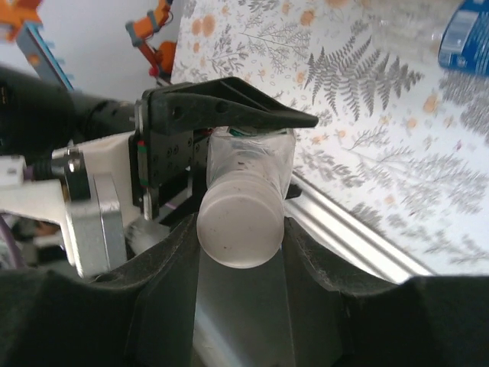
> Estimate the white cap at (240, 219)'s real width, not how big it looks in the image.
3.8 centimeters
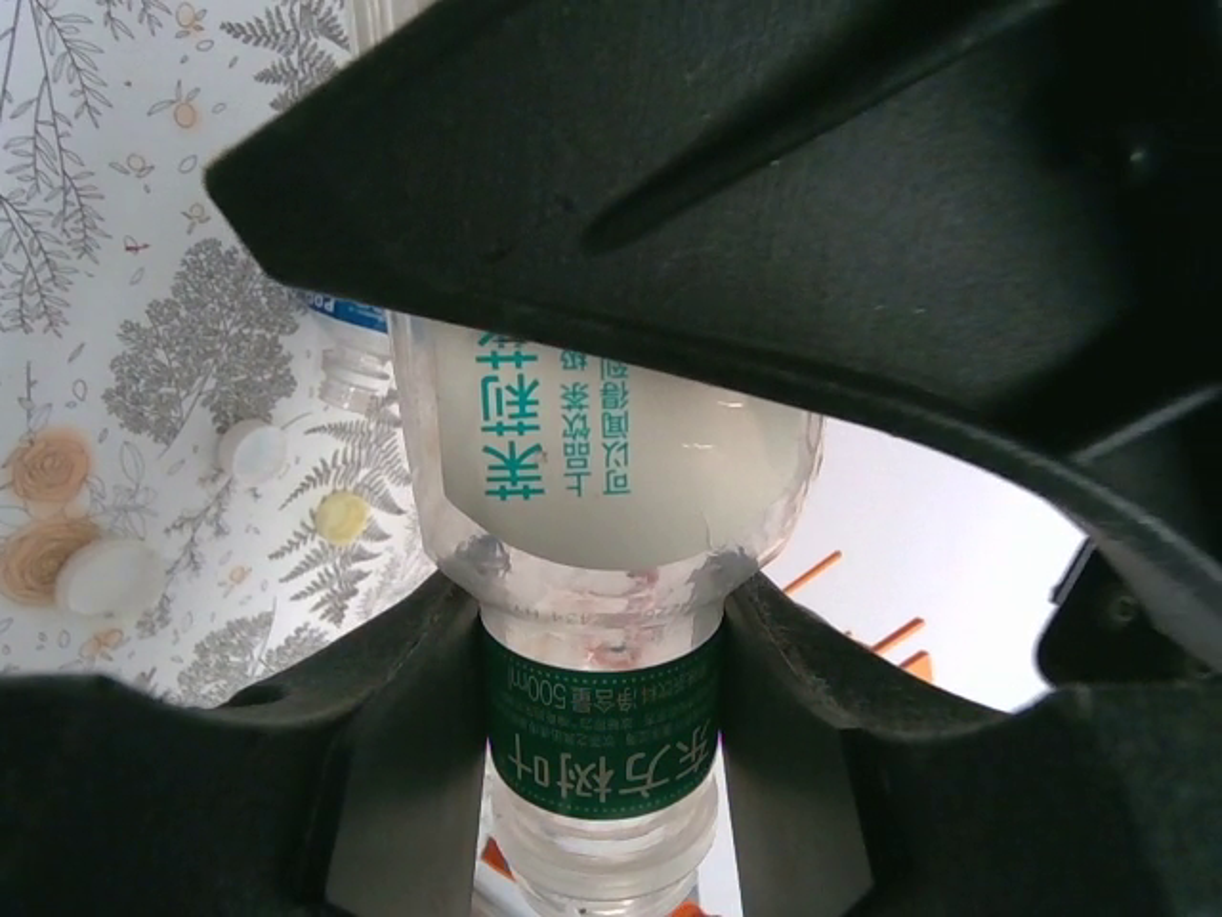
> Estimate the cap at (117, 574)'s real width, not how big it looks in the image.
4.4 centimeters
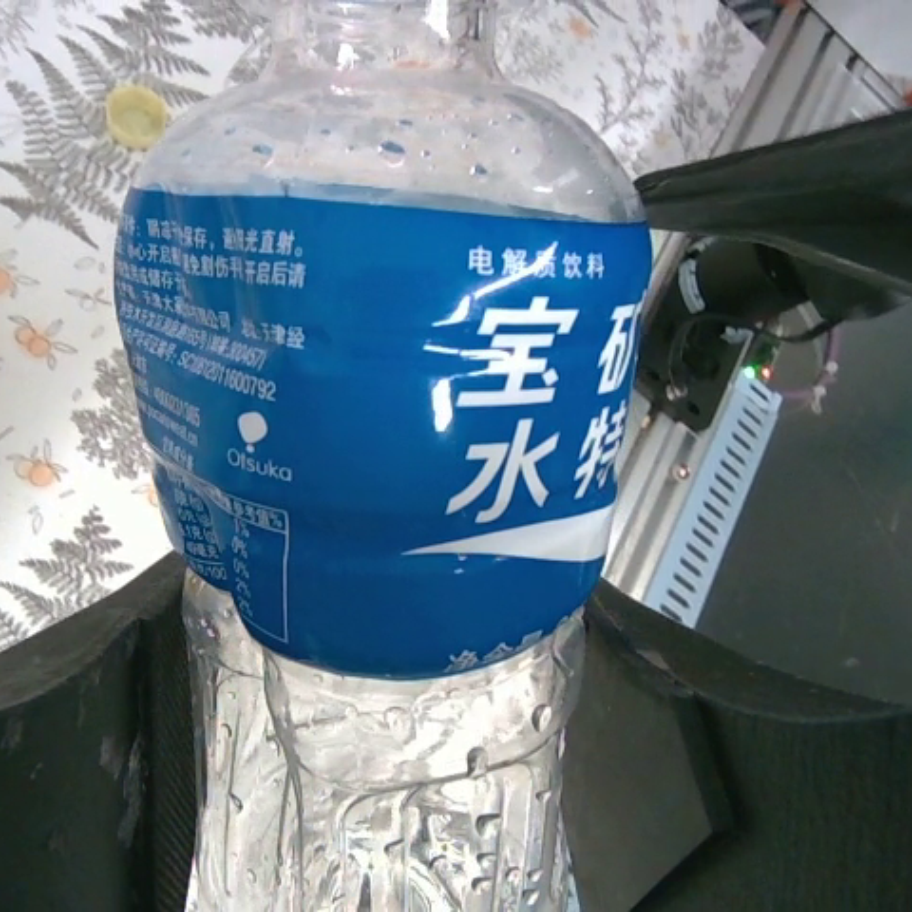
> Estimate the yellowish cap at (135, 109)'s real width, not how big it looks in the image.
3.0 centimeters
